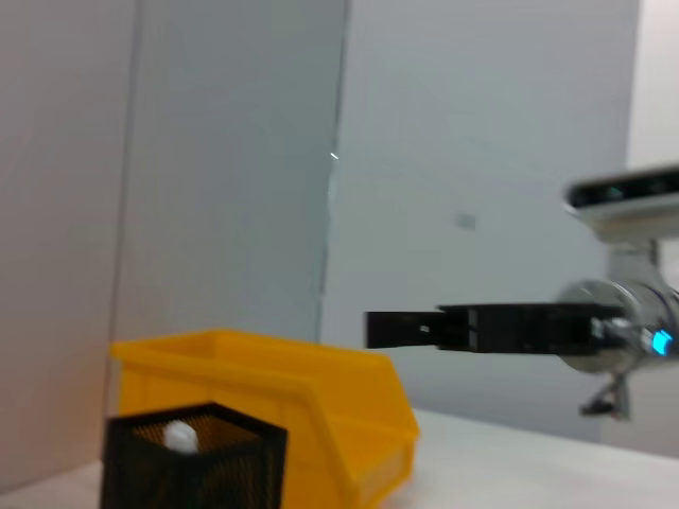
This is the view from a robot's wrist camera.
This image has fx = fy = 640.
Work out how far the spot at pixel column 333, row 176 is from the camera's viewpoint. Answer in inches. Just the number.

37.5

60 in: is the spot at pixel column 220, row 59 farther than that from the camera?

Nope.

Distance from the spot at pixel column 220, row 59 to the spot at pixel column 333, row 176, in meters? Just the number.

0.295

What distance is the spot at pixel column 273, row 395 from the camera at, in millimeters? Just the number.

450

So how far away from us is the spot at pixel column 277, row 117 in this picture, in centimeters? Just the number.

81.1

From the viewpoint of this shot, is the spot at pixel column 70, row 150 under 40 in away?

Yep.

